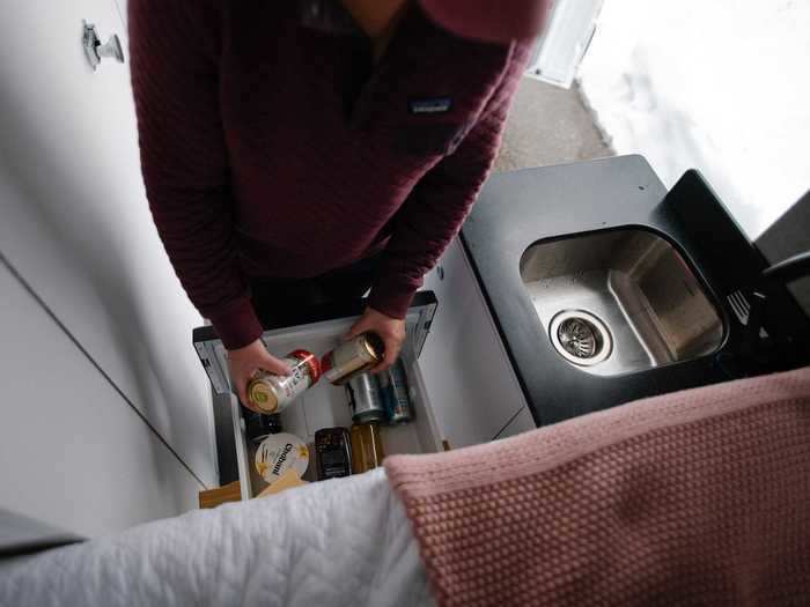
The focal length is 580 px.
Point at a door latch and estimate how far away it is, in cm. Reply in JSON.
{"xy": [100, 47], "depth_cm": 74.8}
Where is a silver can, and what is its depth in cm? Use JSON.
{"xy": [397, 393], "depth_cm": 93.3}
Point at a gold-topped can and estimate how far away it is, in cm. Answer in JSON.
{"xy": [284, 385], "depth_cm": 79.5}
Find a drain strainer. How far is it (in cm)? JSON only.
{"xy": [580, 337], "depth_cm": 104.1}
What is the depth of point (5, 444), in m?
0.49
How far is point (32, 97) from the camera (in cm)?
59.0
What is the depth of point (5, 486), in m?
0.48
